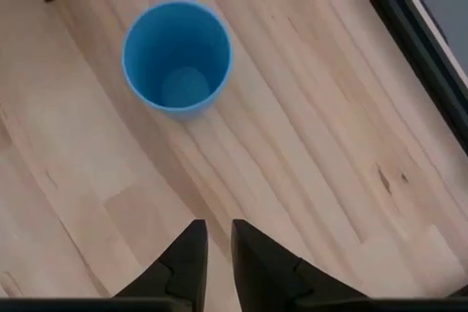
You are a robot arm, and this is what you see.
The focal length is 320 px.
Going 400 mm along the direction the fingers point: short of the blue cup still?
no
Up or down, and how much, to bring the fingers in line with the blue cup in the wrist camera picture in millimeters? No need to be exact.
up 60
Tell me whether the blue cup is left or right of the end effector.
left
